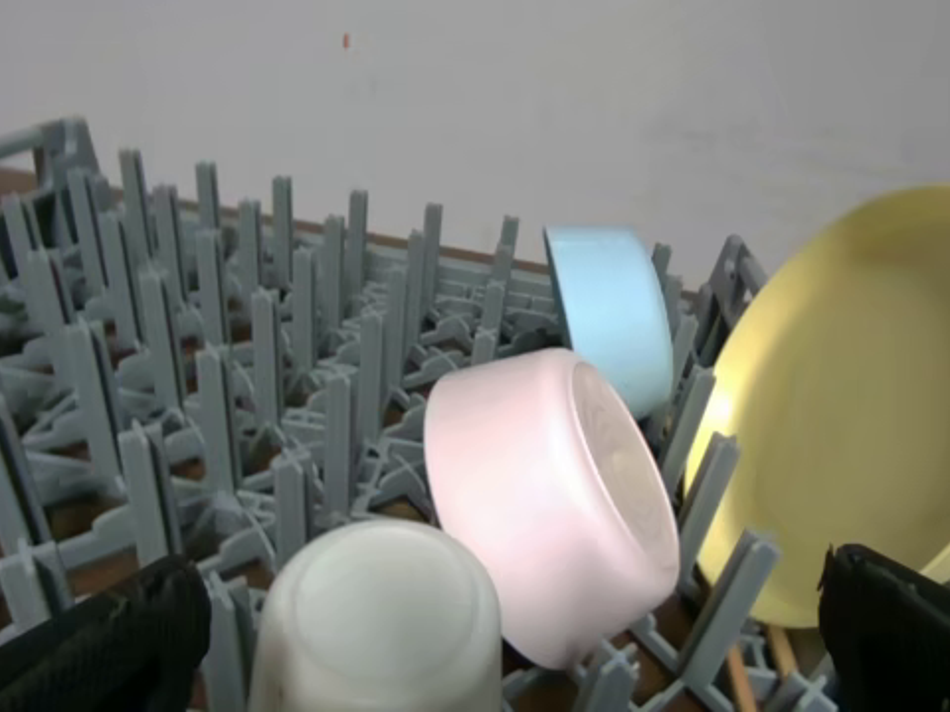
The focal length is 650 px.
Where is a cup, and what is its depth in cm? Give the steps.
Pixel: (380, 623)
Edge pixels: (262, 615), (499, 615)
Size in pixels = 499 - 262 = 237 px
True size ≈ 5.6 cm
Distance = focal length × true size / size in pixels = 650 × 5.6 / 237 = 15.4 cm
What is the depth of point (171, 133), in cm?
58.1
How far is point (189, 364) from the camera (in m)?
0.380
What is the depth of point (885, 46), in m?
0.502
